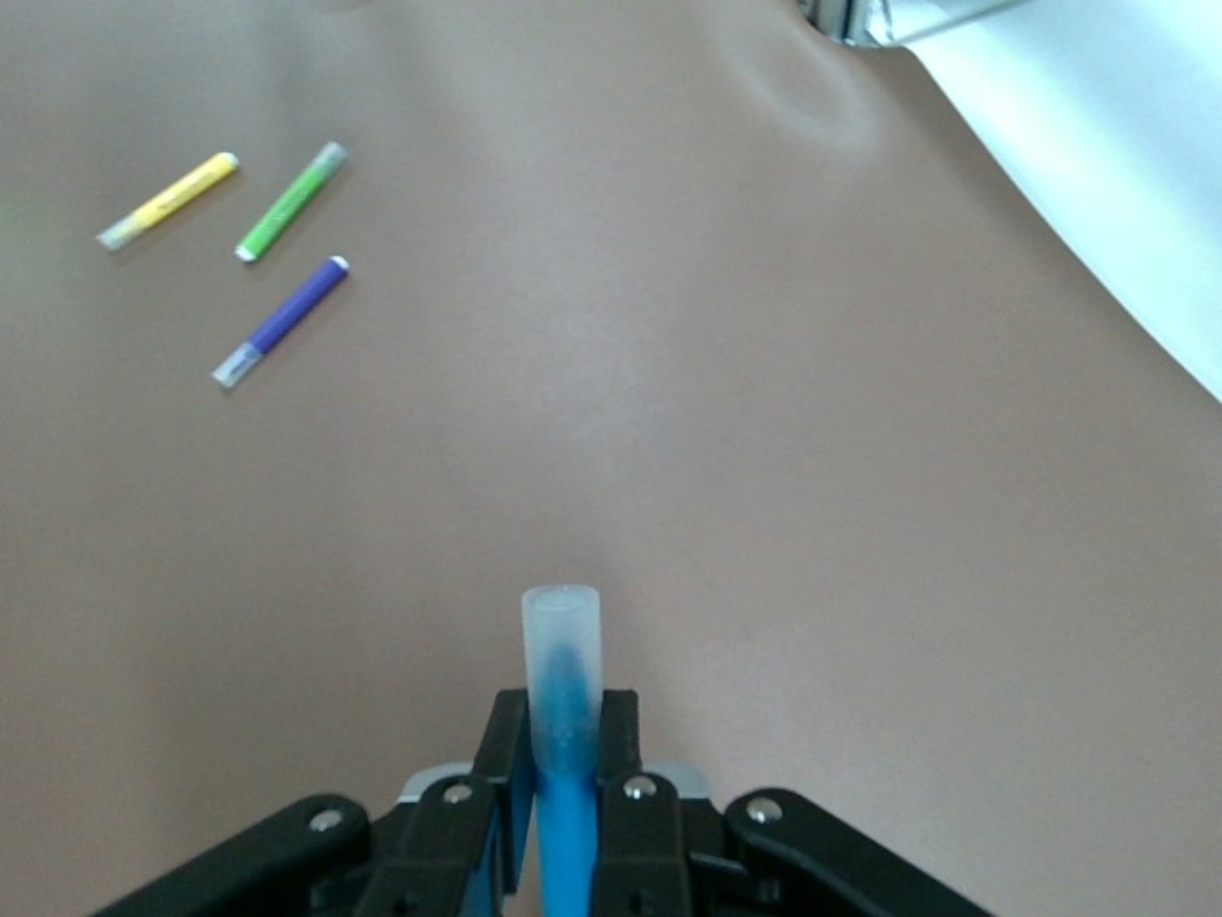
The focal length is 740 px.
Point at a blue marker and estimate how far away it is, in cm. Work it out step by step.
Location: (333, 272)
Endpoints: (221, 383), (343, 260)
Apparent size = sqrt((343 - 221)^2 + (383 - 260)^2) = 173 px
Actual size ≈ 13.1 cm
Depth = focal length * actual size / apparent size = 740 * 13.1 / 173 = 56.0 cm
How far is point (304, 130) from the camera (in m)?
0.671
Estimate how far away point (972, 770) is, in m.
0.375
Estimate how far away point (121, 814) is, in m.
0.424
